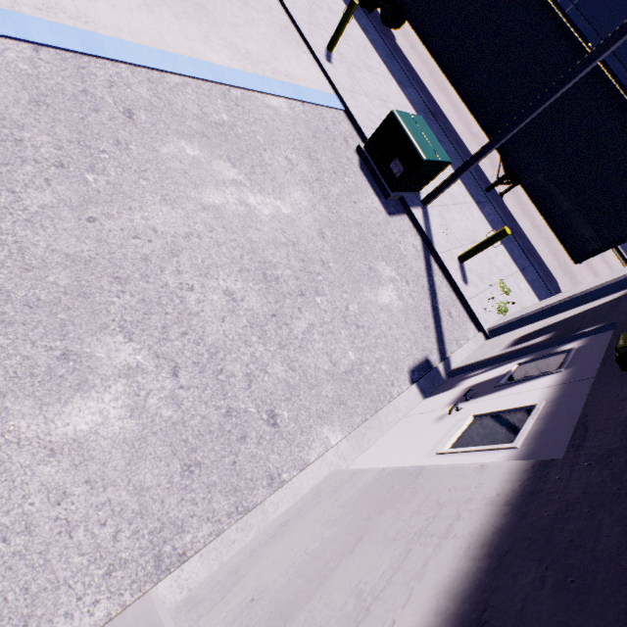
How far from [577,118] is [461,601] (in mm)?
11738

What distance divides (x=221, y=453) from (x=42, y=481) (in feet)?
4.76

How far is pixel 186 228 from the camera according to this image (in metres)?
4.20

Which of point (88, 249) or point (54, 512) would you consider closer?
point (54, 512)

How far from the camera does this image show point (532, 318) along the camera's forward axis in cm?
625

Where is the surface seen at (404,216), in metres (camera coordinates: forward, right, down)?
(7.43, 2.15, -2.31)

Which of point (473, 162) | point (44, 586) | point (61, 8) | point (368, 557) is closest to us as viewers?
point (368, 557)

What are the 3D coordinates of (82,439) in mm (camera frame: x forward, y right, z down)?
(2770, -2038, 1112)

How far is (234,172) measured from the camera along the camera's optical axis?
5090 mm

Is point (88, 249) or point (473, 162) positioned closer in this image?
point (88, 249)

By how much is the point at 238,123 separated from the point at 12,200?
373 cm

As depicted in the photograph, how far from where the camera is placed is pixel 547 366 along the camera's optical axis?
384cm

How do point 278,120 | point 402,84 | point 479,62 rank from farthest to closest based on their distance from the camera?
point 402,84
point 479,62
point 278,120

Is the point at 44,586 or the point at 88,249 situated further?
the point at 88,249

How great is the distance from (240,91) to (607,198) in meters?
9.81

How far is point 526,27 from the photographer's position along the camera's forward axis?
8805 millimetres

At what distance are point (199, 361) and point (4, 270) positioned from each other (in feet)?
6.49

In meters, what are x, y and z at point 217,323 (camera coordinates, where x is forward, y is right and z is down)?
(3.87, -1.19, 0.13)

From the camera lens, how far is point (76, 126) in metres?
3.97

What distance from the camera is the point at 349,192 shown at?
661cm

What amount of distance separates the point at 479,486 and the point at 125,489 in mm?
2884

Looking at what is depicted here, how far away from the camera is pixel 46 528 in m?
2.44

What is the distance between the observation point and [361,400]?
455cm
